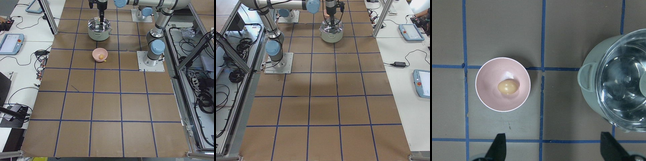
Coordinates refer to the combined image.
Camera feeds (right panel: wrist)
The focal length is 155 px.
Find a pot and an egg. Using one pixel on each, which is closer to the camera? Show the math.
Pot: at (589, 80), depth: about 37.7 cm
Egg: at (507, 87), depth: about 44.8 cm
Comparison: 37.7 < 44.8
Closer: pot
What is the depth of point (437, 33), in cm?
46.7
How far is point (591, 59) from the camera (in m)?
0.41
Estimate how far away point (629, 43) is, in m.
0.40
